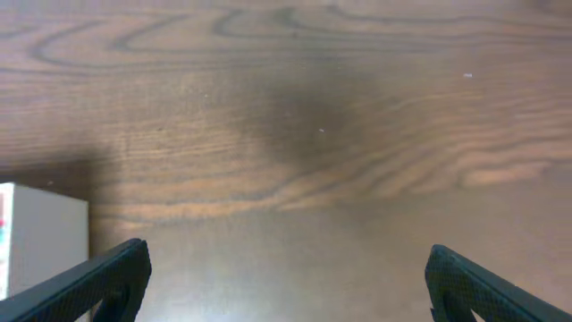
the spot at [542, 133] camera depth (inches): 14.6
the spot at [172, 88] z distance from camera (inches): 14.5
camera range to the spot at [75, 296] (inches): 2.6
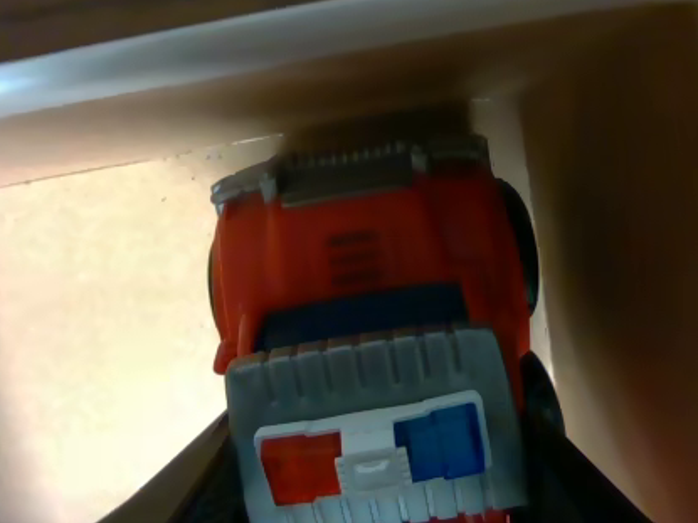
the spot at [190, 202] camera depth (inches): 6.1
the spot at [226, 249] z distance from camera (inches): 3.7
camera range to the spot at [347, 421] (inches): 3.0
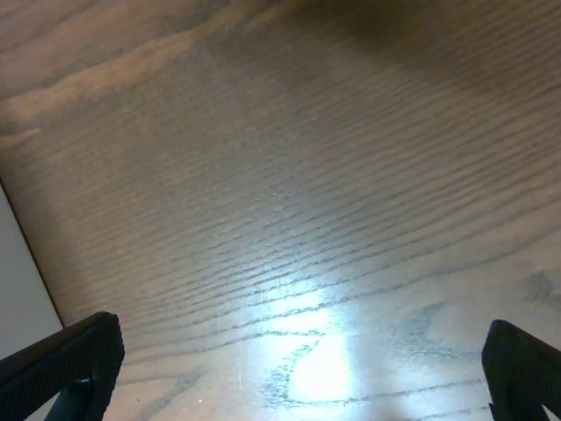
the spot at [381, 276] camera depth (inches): 8.6
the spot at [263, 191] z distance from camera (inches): 8.6
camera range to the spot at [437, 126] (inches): 7.7
